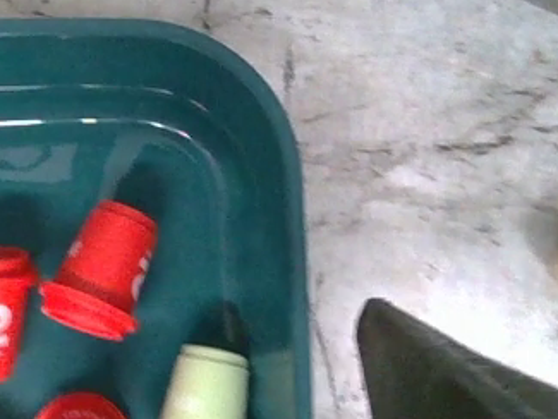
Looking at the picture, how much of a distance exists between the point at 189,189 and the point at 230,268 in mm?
34

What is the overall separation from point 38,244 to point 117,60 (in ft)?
0.258

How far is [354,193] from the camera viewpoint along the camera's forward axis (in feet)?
0.905

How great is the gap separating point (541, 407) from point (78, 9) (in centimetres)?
23.1

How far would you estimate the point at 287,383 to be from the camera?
0.664ft

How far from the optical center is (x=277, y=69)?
276 millimetres

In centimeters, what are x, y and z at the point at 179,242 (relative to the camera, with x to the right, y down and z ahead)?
(-3.8, 1.3, 25.7)

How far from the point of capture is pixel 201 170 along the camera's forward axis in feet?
0.850

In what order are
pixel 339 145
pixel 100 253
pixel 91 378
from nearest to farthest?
1. pixel 100 253
2. pixel 91 378
3. pixel 339 145

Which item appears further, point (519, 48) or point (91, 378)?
point (519, 48)

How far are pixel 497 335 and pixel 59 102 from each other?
193 mm

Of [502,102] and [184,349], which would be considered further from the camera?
[502,102]

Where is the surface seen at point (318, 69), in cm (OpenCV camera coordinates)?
(1.5, -5.6, 27.9)

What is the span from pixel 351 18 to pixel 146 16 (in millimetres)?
83

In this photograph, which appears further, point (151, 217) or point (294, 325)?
point (151, 217)

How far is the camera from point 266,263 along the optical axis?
22.5 cm

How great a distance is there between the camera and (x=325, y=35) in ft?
0.922

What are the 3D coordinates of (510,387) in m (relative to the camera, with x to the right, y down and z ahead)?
(0.032, 0.025, 0.100)

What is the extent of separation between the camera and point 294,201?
0.202 m

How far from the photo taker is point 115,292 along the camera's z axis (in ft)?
0.727

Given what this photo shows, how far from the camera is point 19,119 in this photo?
0.810 feet

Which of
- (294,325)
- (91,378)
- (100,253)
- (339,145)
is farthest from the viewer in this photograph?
(339,145)

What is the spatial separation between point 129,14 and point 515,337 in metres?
0.200
